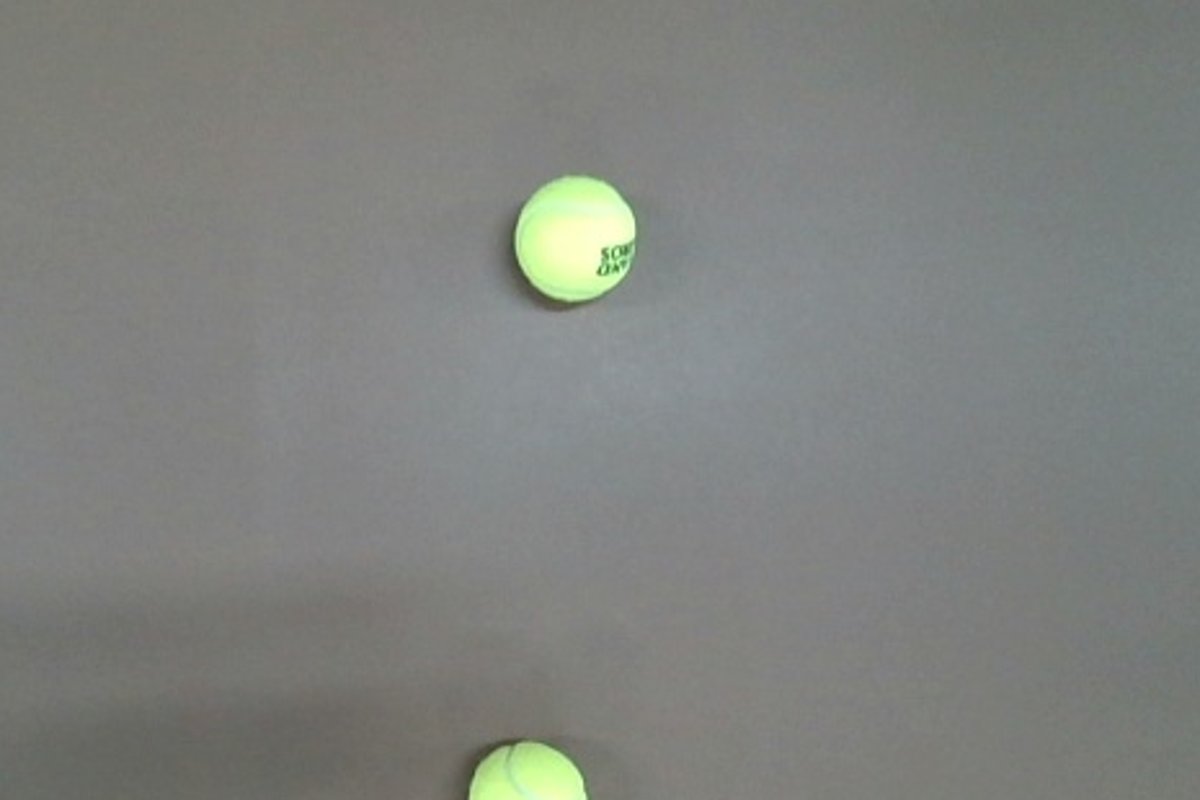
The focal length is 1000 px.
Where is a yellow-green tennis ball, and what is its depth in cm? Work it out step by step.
Pixel: (576, 230)
Opposite edges: (532, 282), (618, 196)
Apparent size = √((618 - 532)² + (282 - 196)²) = 122 px
Physical size ≈ 6.4 cm
Depth = focal length × physical size / apparent size = 1000 × 6.4 / 122 = 52.5 cm
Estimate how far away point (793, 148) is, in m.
0.589
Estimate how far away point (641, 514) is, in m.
0.595
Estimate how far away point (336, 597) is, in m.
0.593
